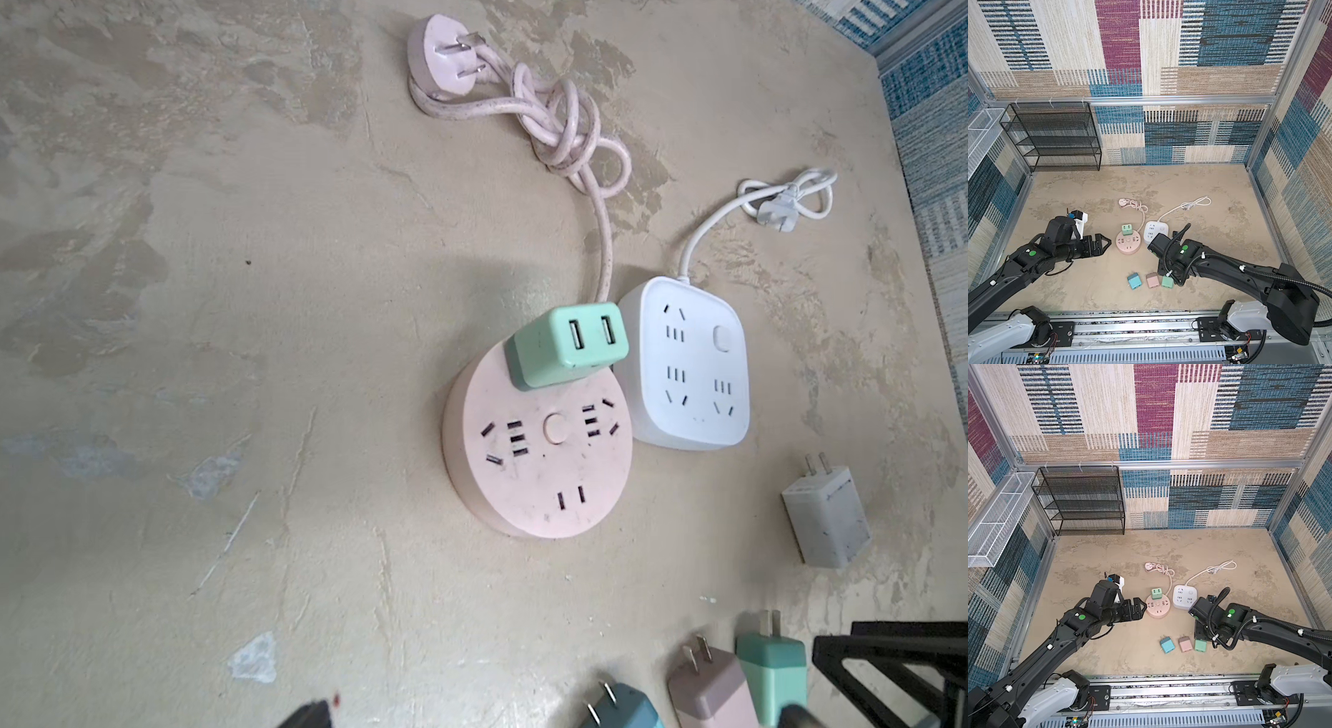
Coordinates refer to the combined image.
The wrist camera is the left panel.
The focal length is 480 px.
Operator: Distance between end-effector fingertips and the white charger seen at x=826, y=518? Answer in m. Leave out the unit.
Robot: 0.324
